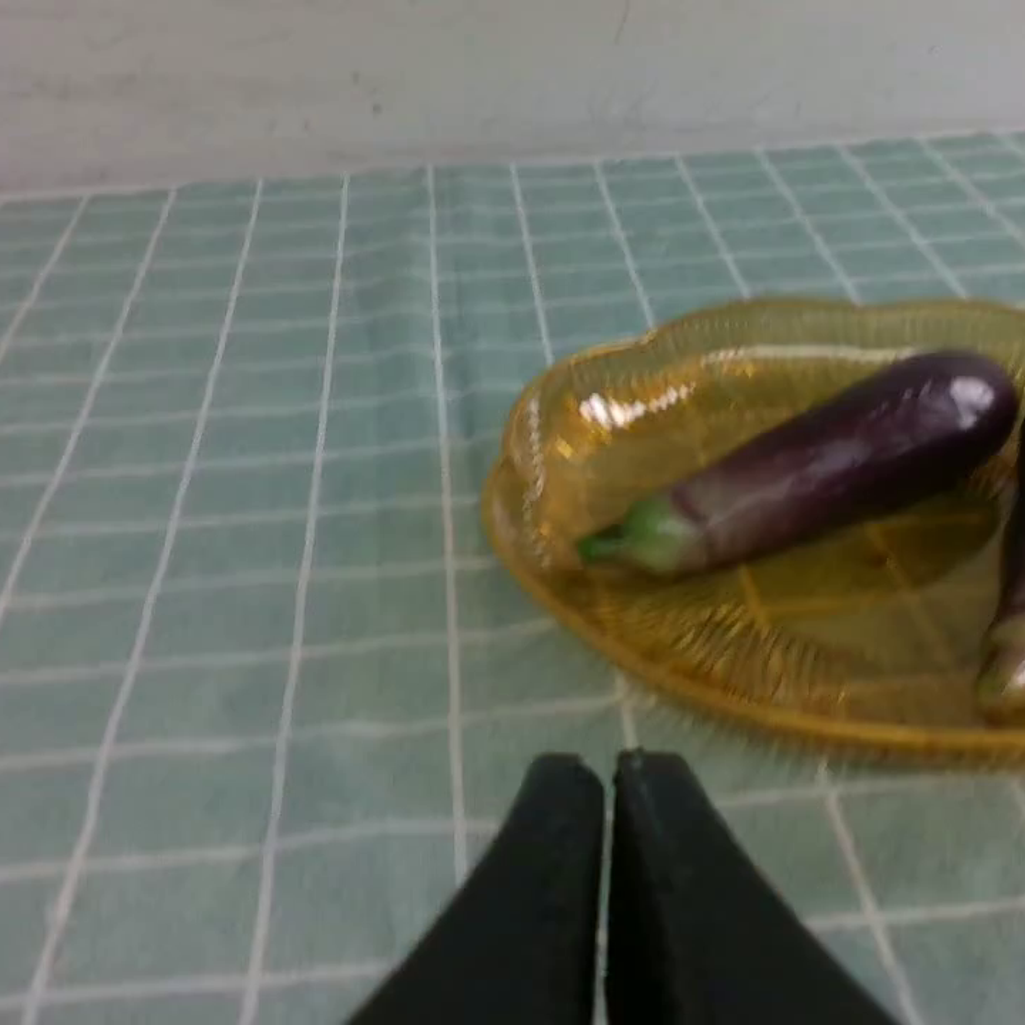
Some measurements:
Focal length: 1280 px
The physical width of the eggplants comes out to 3.9 cm.
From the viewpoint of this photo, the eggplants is 40.7 cm away.
